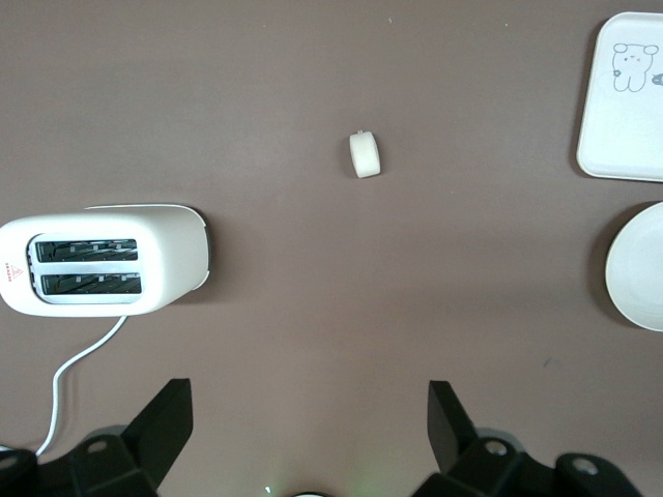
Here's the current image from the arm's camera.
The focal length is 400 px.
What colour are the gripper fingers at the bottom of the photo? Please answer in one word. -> Black
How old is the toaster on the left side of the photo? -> The age of the toaster cannot be determined from the photo.
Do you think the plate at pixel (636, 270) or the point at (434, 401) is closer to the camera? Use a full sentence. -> For the plate at pixel (636, 270) versus the point at (434, 401), closer to the camera is the point at (434, 401).
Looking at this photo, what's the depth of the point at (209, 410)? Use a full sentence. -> Relative to the camera, the point at (209, 410) sits at a depth of 67.7 centimeters.
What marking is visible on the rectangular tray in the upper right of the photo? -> The tray bears a simple line drawing of a cartoon animal.
